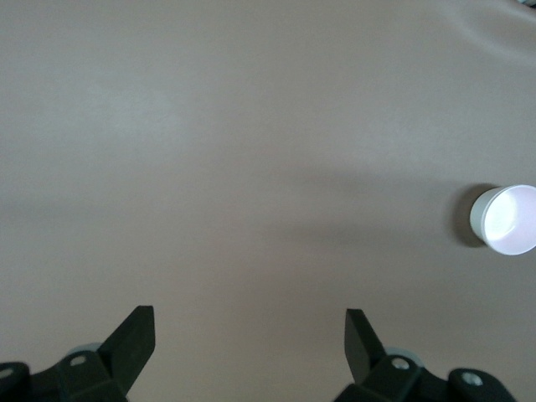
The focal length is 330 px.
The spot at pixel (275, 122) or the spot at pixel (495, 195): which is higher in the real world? spot at pixel (495, 195)
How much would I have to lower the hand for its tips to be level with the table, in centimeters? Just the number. 37.8
